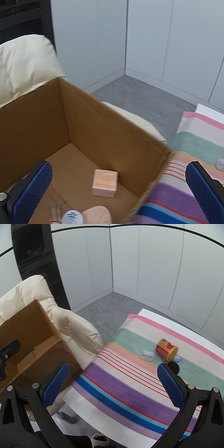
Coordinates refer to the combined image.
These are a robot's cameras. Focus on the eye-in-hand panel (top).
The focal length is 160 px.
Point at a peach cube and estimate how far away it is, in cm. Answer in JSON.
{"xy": [105, 182], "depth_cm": 33.0}
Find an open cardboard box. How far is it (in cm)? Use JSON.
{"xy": [117, 133], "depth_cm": 27.6}
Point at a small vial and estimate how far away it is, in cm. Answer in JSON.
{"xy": [55, 216], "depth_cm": 28.4}
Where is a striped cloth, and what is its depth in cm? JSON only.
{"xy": [197, 157], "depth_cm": 38.5}
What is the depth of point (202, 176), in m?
0.081
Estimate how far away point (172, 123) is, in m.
1.142
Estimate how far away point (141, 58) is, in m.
1.424
